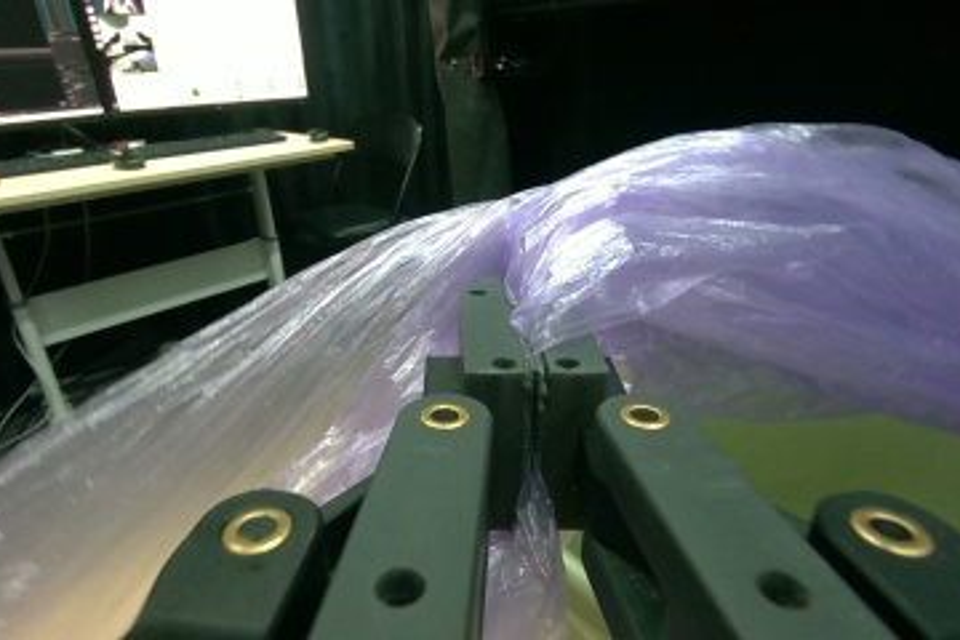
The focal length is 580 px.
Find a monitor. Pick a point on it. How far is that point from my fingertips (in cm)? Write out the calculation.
Where the fingertips would meet: at (519, 353), depth ≈ 11.2 cm
Monitor: at (190, 52), depth ≈ 168.1 cm
Forward = object depth − fingertip depth = 168.1 − 11.2 = 156.9 cm
Right of the fingertips ≈ -81.3 cm
Down from the fingertips ≈ -79.0 cm
Total distance = √(forward² + right² + down²) = √(156.9² + (-81.3)² + (-79.0)²) = 193.6 cm
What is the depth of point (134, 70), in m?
1.61
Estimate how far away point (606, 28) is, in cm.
117.3
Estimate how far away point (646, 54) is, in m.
1.13
